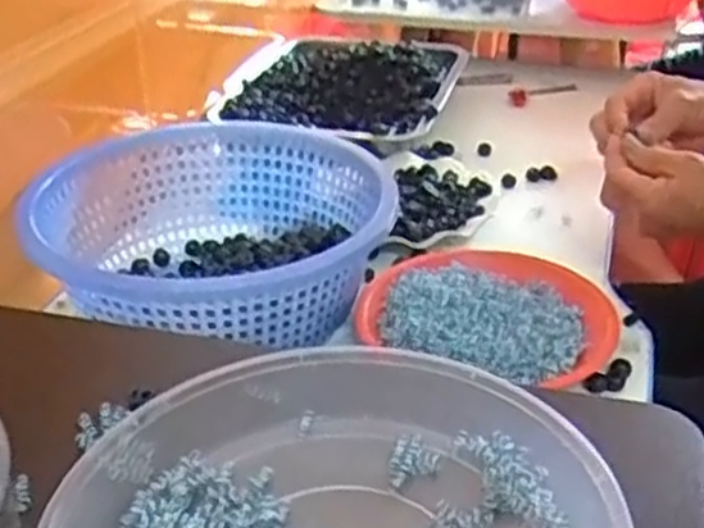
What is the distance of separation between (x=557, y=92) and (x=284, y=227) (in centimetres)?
52.9

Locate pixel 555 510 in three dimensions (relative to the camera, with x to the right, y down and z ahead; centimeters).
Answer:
(9.1, 11.1, 41.9)

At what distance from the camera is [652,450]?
465 mm

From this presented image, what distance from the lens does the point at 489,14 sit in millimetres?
1348

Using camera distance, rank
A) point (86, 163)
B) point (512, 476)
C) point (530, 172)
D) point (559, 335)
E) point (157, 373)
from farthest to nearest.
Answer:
point (530, 172) > point (86, 163) > point (559, 335) > point (157, 373) > point (512, 476)

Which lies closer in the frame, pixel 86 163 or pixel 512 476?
pixel 512 476

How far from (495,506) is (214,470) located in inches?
5.25

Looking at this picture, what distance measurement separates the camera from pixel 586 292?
0.754 m

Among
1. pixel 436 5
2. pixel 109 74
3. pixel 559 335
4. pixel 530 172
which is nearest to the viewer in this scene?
pixel 559 335

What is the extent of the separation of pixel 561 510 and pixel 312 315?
304 millimetres

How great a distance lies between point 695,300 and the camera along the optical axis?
1045 mm

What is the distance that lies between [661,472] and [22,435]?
35.5cm

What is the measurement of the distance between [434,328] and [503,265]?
0.416 ft

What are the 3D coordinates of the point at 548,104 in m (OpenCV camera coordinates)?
(0.255, -0.207, 1.216)

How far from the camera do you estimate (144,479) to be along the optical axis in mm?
467

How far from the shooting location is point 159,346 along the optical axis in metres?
0.562

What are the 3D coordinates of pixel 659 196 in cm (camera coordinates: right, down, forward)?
(24.0, -5.2, 72.5)

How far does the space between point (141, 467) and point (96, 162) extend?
39.4 cm

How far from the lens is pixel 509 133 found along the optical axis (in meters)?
1.134

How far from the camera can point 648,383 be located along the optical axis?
0.693m

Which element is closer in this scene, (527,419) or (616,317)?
(527,419)

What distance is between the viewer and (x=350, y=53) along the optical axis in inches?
47.36

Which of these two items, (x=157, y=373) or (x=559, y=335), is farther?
(x=559, y=335)
